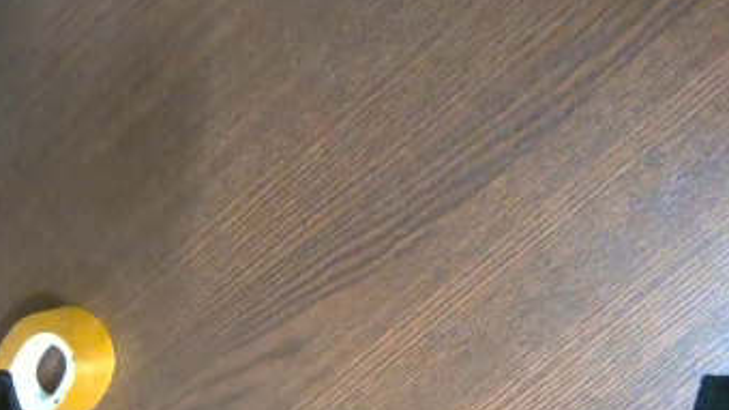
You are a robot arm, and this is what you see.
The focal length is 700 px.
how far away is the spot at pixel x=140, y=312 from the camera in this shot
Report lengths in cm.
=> Maybe 33.6 centimetres.
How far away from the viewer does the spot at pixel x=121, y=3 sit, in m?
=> Around 0.336 metres.
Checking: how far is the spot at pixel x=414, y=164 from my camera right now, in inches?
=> It's 12.3 inches away.
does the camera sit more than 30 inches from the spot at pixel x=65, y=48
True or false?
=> false
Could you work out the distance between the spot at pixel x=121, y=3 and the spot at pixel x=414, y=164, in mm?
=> That's roughly 166 millimetres.
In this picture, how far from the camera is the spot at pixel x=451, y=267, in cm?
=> It's roughly 30.9 centimetres from the lens.
